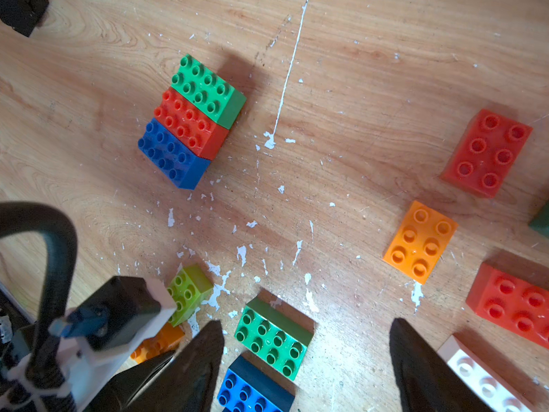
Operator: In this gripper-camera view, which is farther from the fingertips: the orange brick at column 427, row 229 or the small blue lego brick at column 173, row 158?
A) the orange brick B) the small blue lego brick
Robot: B)
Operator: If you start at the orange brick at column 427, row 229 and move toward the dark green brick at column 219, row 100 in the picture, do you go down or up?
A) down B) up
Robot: B)
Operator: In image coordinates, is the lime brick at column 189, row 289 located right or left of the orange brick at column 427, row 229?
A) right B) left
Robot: B)
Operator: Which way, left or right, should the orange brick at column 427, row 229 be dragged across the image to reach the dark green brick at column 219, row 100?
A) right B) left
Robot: B)
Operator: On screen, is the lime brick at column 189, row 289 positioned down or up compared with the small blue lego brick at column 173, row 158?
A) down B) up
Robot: A)
